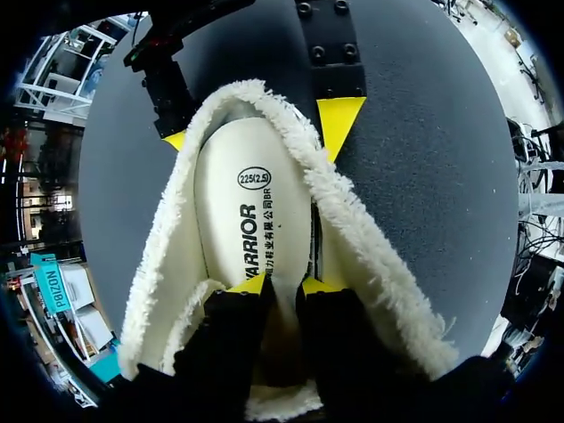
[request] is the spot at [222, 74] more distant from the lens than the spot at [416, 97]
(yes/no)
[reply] yes
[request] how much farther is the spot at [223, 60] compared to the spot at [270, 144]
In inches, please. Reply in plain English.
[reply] Something like 1.1 in.
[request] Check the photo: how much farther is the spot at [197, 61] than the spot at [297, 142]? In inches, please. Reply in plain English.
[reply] 2.4 in farther.
